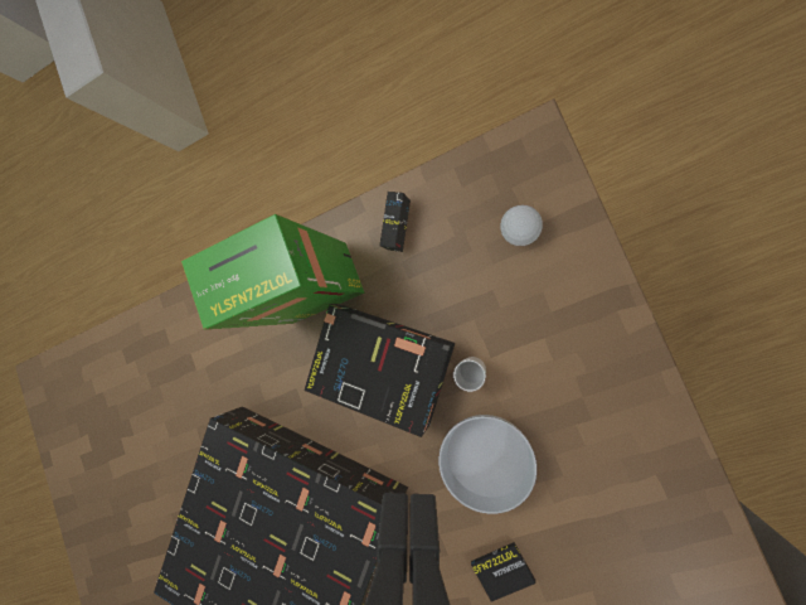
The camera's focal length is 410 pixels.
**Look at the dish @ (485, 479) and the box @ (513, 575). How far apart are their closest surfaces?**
0.049 m

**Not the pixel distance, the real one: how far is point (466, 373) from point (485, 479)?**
0.119 m

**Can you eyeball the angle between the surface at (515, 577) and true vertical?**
90 degrees

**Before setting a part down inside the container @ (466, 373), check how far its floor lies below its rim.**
0.038 m

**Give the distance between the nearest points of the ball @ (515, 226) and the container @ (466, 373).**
0.130 m

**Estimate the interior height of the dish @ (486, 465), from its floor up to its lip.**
0.025 m

